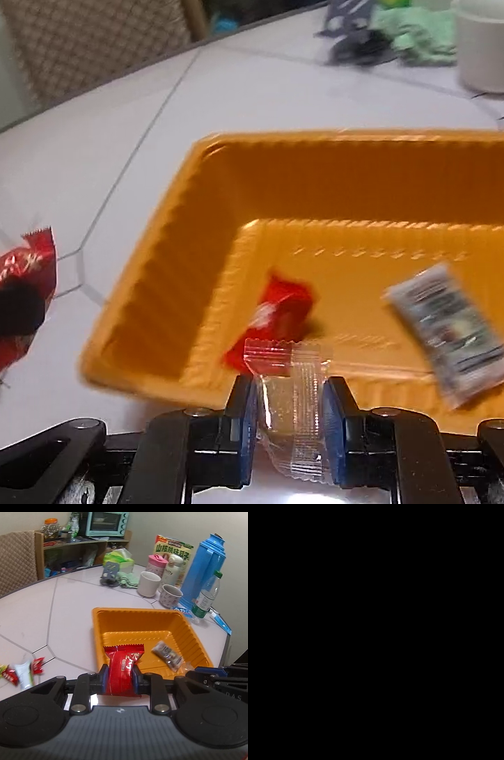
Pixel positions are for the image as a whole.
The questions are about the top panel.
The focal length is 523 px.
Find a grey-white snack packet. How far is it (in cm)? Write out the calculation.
Location: (458, 332)
Edge pixels: (421, 350), (482, 314)
Apparent size = sqrt((482 - 421)^2 + (350 - 314)^2) = 71 px
Real size ≈ 4.2 cm
Depth = focal length * real size / apparent size = 523 * 4.2 / 71 = 30.9 cm
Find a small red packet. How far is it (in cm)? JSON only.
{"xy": [286, 315], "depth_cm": 30.9}
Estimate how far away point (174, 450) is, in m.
0.080
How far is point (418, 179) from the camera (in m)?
0.357
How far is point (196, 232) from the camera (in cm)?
36.3
